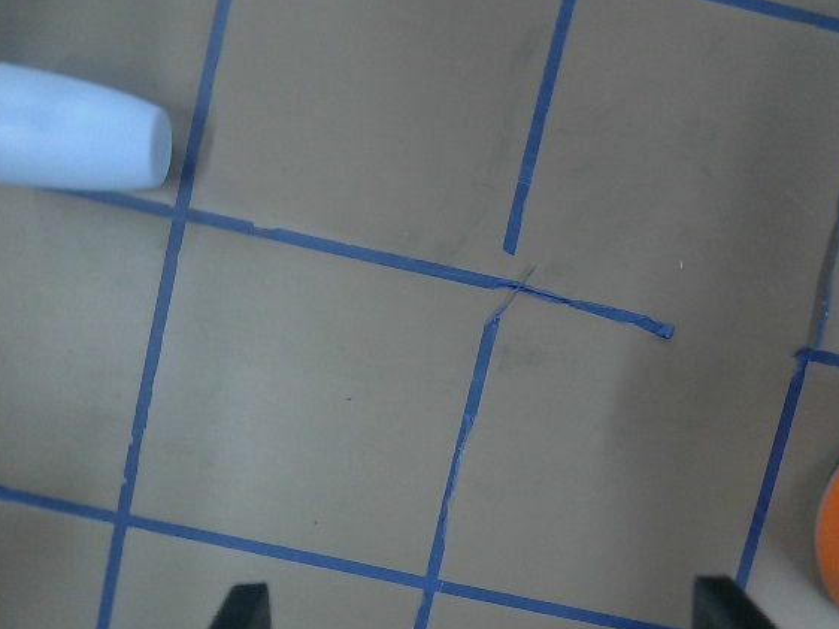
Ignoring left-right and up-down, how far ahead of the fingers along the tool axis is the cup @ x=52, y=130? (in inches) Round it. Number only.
12
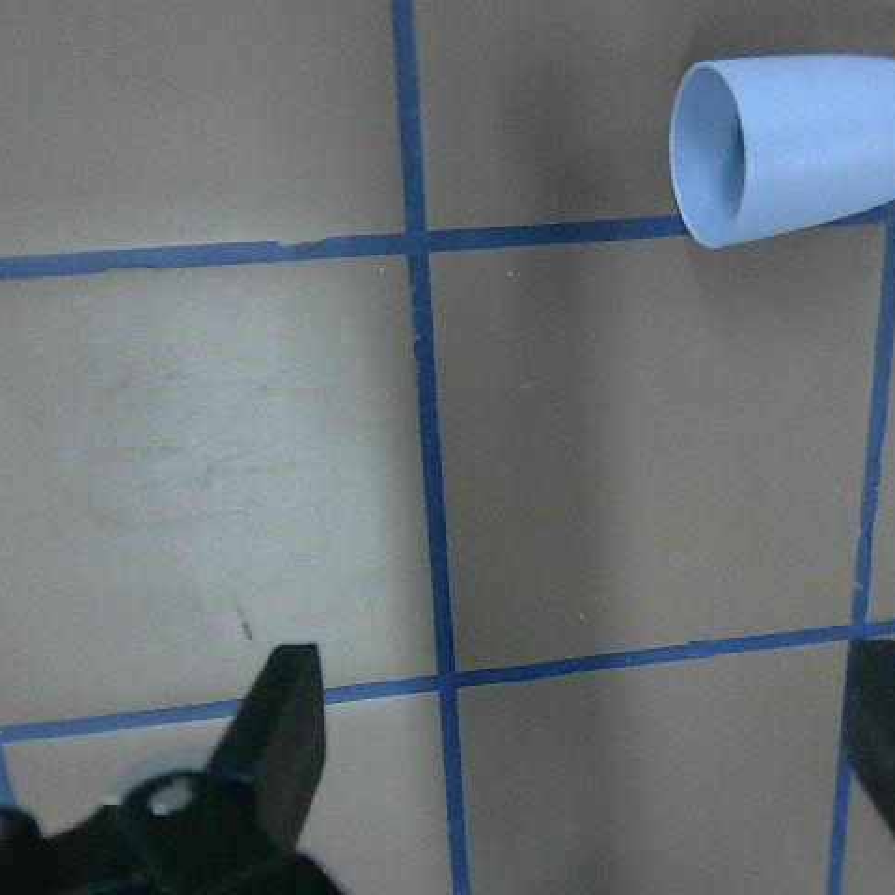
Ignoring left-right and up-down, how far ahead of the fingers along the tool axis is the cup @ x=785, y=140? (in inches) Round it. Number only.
9
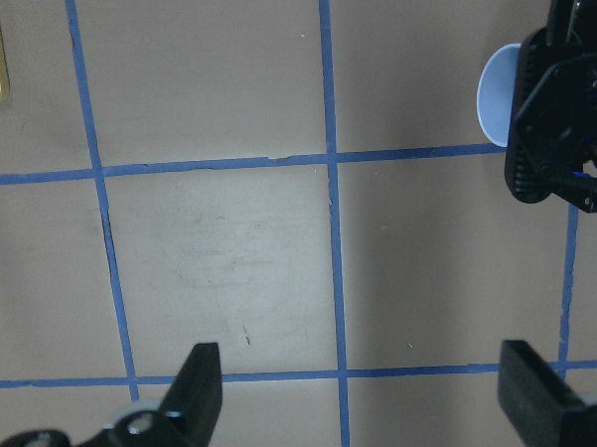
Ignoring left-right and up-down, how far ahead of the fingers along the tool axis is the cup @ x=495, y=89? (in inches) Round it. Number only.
10
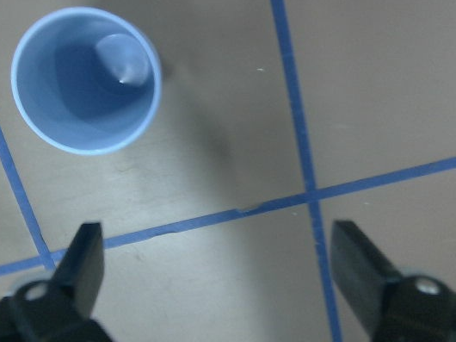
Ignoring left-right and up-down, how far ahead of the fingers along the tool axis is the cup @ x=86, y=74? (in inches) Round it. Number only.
6
